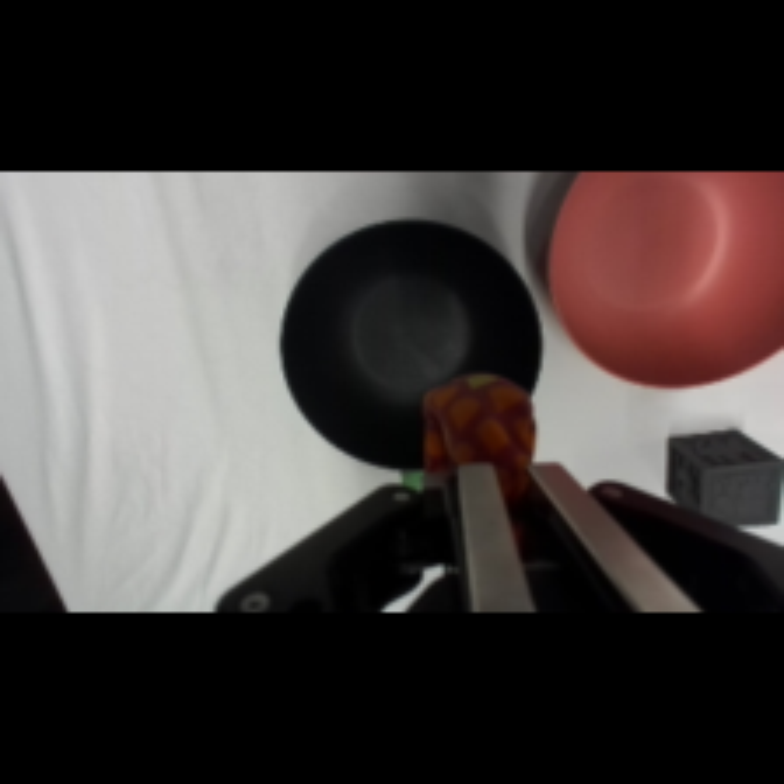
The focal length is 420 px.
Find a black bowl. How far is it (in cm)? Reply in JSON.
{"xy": [390, 313], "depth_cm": 33.4}
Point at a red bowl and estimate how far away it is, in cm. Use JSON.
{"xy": [663, 278], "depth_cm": 31.0}
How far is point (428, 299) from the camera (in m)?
0.329
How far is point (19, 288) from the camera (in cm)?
35.1
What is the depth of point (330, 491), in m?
0.397
